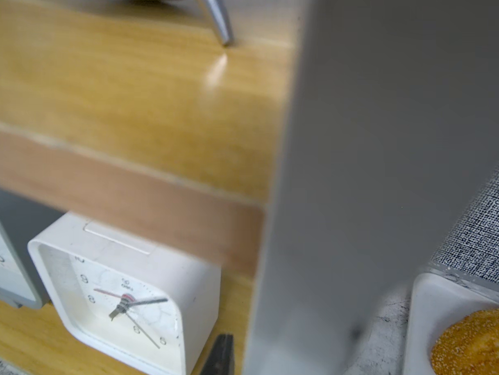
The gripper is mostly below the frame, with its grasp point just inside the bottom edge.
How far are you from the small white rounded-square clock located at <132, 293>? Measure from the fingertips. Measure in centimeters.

Roughly 8.2cm.

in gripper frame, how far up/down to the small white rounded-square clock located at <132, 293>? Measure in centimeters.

Down 2.1cm.

